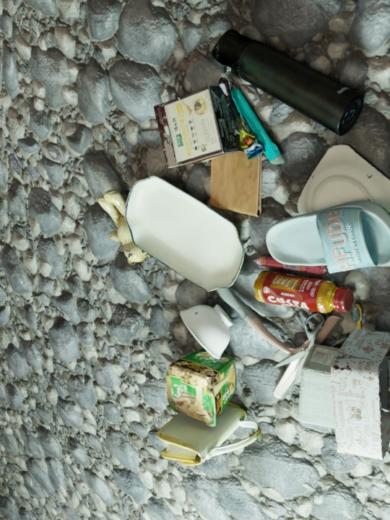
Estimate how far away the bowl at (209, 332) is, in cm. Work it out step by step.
Edge pixels: (182, 310), (220, 358)
Real size ≈ 11.7 cm
Apparent size = √((220 − 182)² + (358 − 310)²) = 61 px
Focal length ≈ 660 px
Depth = focal length × real size / apparent size = 660 × 11.7 / 61 = 126.6 cm
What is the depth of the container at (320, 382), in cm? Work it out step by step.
Edge pixels: (322, 345), (315, 426)
Real size ≈ 14.1 cm
Apparent size = √((322 − 315)² + (426 − 345)²) = 81 px
Depth = focal length × real size / apparent size = 660 × 14.1 / 81 = 114.9 cm
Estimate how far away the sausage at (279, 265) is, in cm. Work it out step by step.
Edge pixels: (255, 259), (327, 271)
Real size ≈ 12.8 cm
Apparent size = √((327 − 255)² + (271 − 259)²) = 73 px
Depth = focal length × real size / apparent size = 660 × 12.8 / 73 = 115.7 cm
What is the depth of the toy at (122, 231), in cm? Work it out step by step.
Edge pixels: (106, 192), (136, 263)
Real size ≈ 15.3 cm
Apparent size = √((136 − 106)² + (263 − 192)²) = 77 px
Depth = focal length × real size / apparent size = 660 × 15.3 / 77 = 131.1 cm
